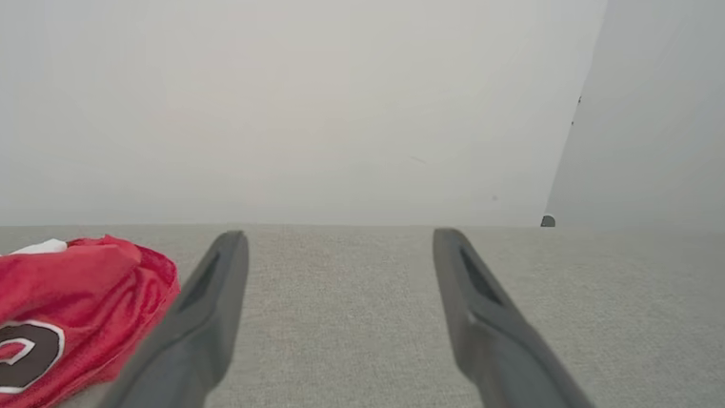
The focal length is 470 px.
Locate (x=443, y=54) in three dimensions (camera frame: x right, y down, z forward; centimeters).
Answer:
(11.0, -20.3, 62.6)

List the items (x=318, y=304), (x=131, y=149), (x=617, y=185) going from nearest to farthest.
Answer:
(x=318, y=304)
(x=131, y=149)
(x=617, y=185)

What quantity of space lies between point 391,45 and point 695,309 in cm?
43.2

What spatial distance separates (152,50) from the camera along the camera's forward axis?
53.8 centimetres

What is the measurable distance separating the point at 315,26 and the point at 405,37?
120 mm

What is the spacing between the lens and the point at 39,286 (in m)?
0.237

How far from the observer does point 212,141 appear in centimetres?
61.1

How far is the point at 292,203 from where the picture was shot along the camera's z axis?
2.253 feet

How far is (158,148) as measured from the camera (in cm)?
59.8

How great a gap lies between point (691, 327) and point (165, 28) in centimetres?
58.6

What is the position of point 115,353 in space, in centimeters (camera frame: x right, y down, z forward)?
(-14.5, 8.8, 27.6)

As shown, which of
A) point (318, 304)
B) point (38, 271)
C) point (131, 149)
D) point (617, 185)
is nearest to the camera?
point (38, 271)

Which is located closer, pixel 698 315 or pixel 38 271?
pixel 38 271

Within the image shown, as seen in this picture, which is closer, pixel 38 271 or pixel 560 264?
pixel 38 271

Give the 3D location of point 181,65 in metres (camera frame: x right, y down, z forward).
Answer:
(-0.222, -0.170, 0.555)

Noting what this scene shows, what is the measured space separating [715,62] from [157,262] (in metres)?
0.907

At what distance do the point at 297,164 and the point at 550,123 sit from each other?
1.283 feet

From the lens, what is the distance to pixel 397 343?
0.313m

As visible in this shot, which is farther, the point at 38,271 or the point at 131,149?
the point at 131,149

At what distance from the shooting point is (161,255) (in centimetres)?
35.2

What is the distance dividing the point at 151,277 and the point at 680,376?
355mm

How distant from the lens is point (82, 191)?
60.3 cm

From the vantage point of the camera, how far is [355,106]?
0.633m
